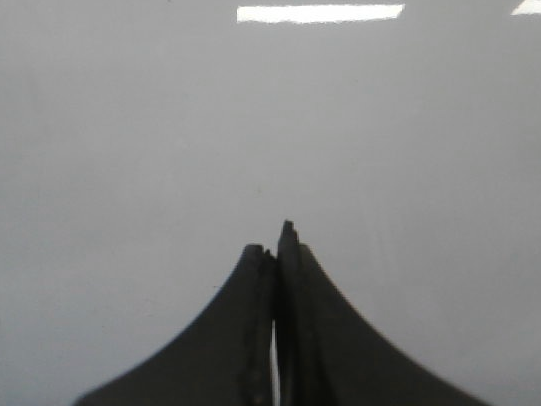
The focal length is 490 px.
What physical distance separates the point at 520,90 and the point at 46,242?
314 mm

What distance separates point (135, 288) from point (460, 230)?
22.0 centimetres

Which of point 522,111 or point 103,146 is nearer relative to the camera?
point 103,146

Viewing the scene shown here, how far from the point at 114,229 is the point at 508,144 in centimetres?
26.1

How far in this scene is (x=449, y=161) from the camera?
0.32 m

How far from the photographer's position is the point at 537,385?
1.251ft

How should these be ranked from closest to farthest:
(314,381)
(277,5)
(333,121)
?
(314,381)
(277,5)
(333,121)

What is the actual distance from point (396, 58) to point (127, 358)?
0.26m

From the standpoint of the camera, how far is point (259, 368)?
7.3 centimetres

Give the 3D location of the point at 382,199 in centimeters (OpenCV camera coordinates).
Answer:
(7.4, -0.2, 32.5)

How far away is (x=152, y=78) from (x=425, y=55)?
6.59 inches

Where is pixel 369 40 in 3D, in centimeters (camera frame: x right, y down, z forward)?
(6.0, -9.9, 29.2)

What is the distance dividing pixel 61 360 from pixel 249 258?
0.27 meters

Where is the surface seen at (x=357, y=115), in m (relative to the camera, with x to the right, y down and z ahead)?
(0.055, -0.055, 0.306)

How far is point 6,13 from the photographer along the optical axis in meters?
0.26

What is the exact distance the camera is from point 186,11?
0.892ft

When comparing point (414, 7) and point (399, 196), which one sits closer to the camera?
point (414, 7)

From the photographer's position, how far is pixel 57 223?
300 millimetres

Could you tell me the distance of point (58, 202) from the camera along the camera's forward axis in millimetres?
296

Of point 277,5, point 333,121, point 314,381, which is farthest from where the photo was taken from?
point 333,121

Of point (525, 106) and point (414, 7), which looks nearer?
point (414, 7)

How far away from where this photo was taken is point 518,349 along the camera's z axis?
1.214ft

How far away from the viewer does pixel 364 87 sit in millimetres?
301
